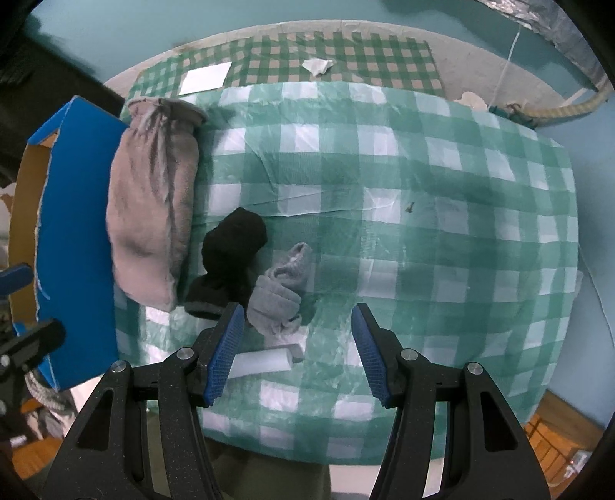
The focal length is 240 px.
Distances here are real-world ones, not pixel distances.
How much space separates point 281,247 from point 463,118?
0.224 meters

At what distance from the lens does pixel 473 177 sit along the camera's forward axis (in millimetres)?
167

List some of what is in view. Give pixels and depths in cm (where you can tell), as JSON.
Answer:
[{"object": "green checked cloth", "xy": [423, 192], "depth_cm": 17.6}, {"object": "pinkish-grey fleece pouch", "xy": [152, 200], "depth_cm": 17.7}, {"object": "white foam strip", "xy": [265, 359], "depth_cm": 17.8}, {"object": "black sock", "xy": [230, 253], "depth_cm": 16.1}, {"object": "grey sock", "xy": [282, 284], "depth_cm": 17.0}, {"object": "blue-edged cardboard box", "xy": [77, 215]}]

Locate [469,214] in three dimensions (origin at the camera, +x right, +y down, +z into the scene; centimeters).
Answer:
(15.2, -3.1, 16.8)

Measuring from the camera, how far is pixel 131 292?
0.189 meters

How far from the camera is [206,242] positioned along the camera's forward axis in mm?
164

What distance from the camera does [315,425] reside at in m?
0.182

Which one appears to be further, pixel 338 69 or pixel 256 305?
pixel 338 69

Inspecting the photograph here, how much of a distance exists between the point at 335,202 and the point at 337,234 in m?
0.026

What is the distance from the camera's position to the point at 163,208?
0.178 metres

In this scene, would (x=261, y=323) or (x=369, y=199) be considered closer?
(x=261, y=323)

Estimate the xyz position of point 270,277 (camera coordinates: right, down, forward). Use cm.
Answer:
(-2.0, 2.1, 17.0)

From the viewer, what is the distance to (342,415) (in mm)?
178

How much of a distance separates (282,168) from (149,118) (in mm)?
123

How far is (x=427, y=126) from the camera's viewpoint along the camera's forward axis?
0.576 feet

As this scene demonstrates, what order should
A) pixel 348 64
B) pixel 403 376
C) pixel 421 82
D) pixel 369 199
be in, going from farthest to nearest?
pixel 348 64, pixel 421 82, pixel 369 199, pixel 403 376

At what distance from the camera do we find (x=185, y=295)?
20.6cm
